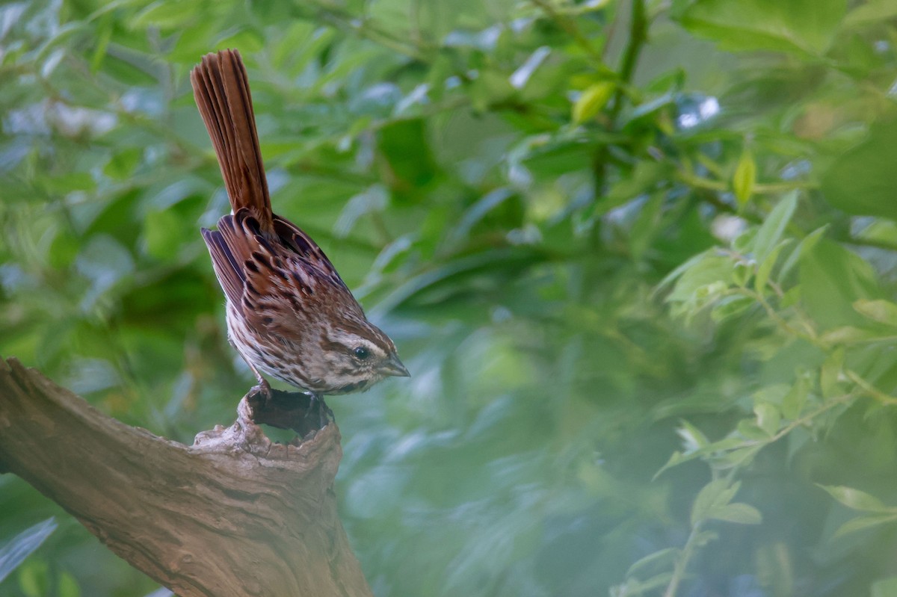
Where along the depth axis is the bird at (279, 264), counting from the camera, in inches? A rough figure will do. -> Around 15 in.
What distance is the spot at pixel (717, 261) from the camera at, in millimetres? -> It's about 396 mm away.
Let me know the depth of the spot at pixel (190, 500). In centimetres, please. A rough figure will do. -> That's 37 cm.
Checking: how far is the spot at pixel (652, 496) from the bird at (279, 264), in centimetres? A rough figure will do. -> About 21 cm apart.
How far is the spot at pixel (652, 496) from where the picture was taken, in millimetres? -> About 487 mm from the camera.
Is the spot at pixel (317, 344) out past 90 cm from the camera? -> No.
